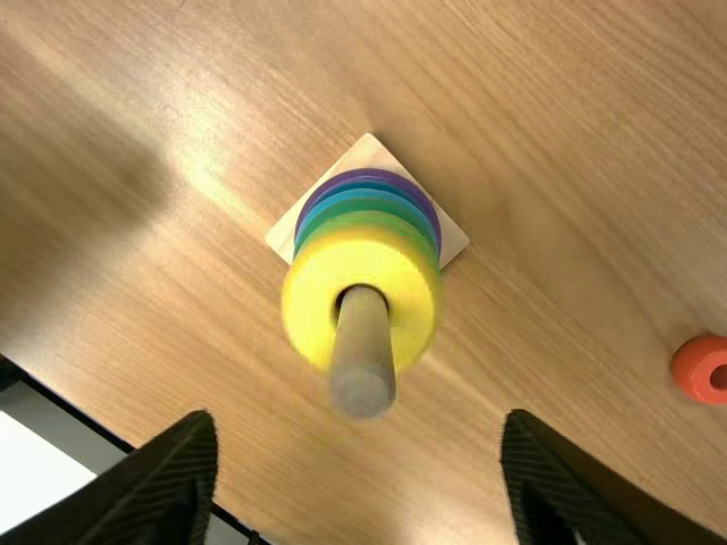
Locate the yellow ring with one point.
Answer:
(309,300)

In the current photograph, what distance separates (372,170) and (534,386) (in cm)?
18.1

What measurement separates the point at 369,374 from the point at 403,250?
0.051m

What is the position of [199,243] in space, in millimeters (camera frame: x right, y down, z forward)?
(-96, -19, 269)

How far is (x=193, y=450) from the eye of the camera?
84 millimetres

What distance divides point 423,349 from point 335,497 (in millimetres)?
228

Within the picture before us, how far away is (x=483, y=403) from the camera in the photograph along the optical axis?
0.295 meters

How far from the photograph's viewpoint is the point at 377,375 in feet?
0.286

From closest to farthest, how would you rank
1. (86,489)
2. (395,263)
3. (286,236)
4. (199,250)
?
(86,489) < (395,263) < (286,236) < (199,250)

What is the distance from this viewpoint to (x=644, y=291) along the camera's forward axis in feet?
0.898

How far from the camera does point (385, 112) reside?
24.9 cm

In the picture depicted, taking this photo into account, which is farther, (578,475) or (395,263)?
(395,263)

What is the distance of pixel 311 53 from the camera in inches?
9.51

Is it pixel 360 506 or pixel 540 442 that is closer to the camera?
pixel 540 442

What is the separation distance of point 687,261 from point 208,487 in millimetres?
299

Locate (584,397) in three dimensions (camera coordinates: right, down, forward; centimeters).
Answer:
(15.3, 8.3, 29.3)

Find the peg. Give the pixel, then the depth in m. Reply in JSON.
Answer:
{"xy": [364, 358], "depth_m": 0.091}

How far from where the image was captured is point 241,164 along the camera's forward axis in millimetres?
257

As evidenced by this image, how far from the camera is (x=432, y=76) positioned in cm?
24.4
